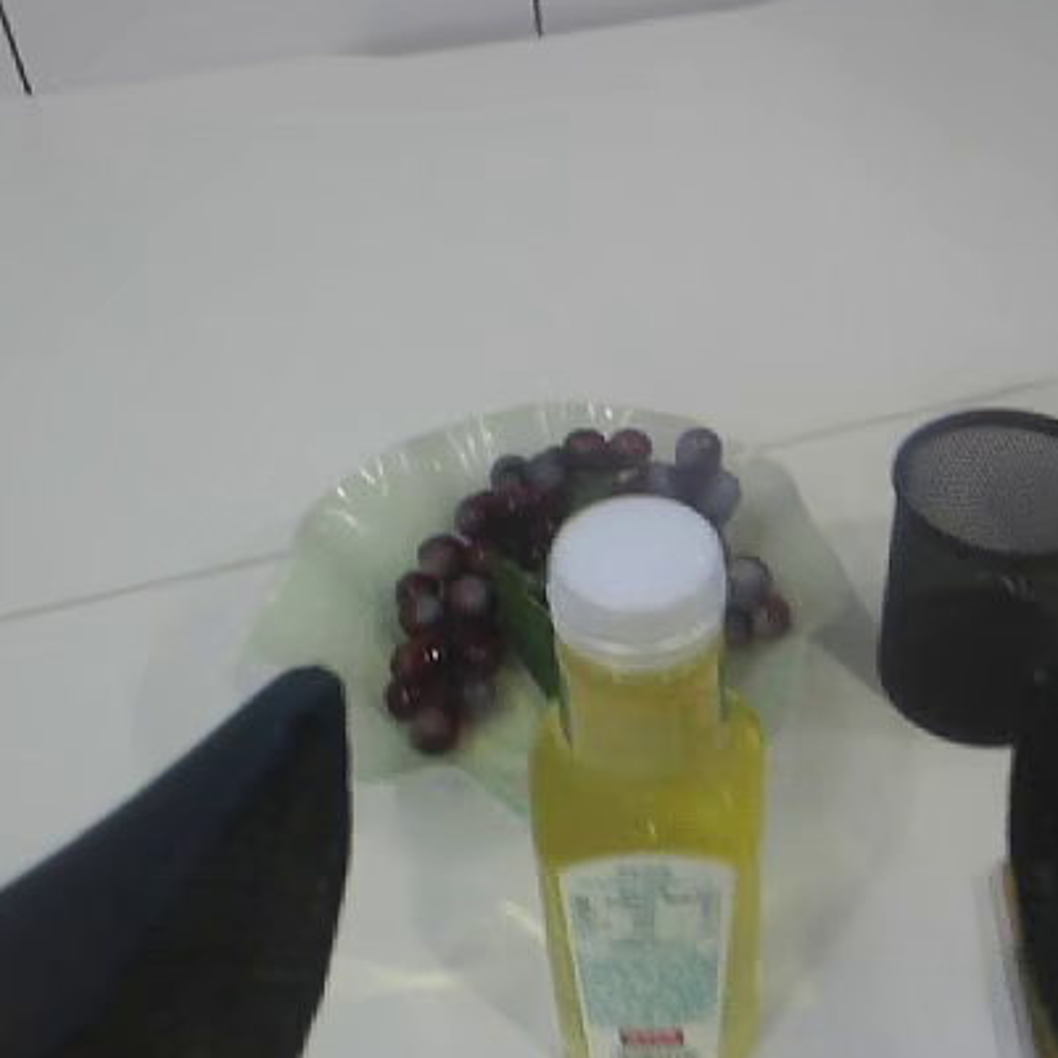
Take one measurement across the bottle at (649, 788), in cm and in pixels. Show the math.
Physical size ≈ 5.6 cm
Edges: (531, 788), (761, 788)
Size in pixels = 761 − 531 = 230 px
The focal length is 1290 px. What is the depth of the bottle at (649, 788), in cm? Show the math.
Distance from the camera = focal length × physical size / size in pixels = 1290 × 5.6 / 230 = 31.4 cm
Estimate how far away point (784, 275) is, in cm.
75.9
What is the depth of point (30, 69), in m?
0.999
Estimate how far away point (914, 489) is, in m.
0.480
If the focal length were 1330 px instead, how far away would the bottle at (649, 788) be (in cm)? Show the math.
Distance from the camera = focal length × physical size / size in pixels = 1330 × 5.6 / 230 = 32.4 cm
